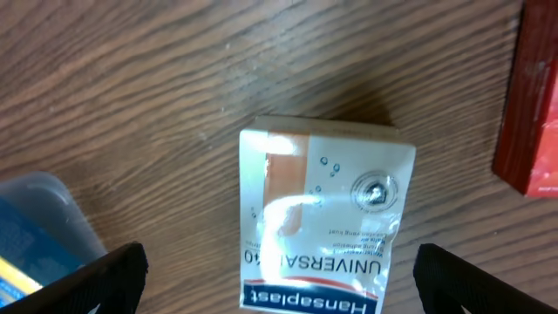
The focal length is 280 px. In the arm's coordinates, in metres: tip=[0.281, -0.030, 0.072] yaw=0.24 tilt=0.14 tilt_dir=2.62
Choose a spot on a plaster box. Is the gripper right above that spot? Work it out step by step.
Plaster box: at (318, 209)
Where the gripper would land: (285, 202)
Gap right in the image ~ 0.016 m
Gap up in the image ~ -0.002 m
Image right, in the arm's axes = (cos(yaw), sin(yaw)) = (cos(0.24), sin(0.24)) = (0.971, 0.238)
Image up, in the arm's axes = (-sin(yaw), cos(yaw)) = (-0.238, 0.971)
Move = gap right * image right + gap up * image up = 0.016 * (0.971, 0.238) + (-0.002) * (-0.238, 0.971) = (0.016, 0.002) m
Target = tip + move = (0.281, -0.030) + (0.016, 0.002) = (0.297, -0.028) m
Distance to move = sqrt(0.016**2 + 0.002**2) = 0.016 m
Lined up (within 0.02 m)? 0.016 < 0.02, so yes
